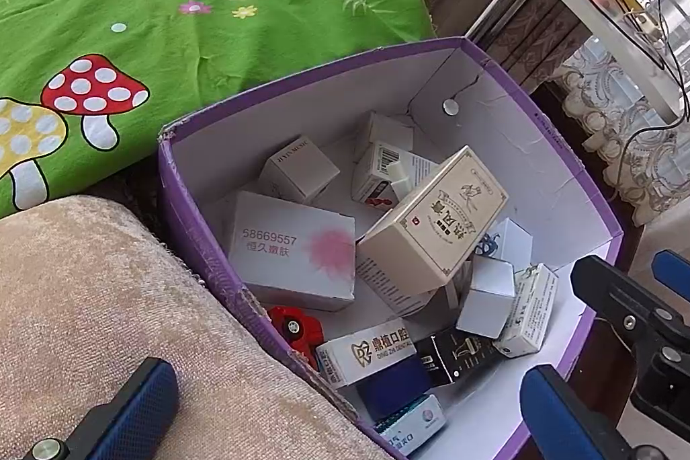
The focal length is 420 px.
**Question:** How wide should I open the fingers to get around the pink blot @ (330,247) in centimetres?
**Answer:** The width of the pink blot @ (330,247) is 3.2 cm.

**Question:** For this image, determine the depth of the black DORMI box @ (449,354). (Unit: centimetres)
**Answer:** The camera depth at the black DORMI box @ (449,354) is 28.4 cm.

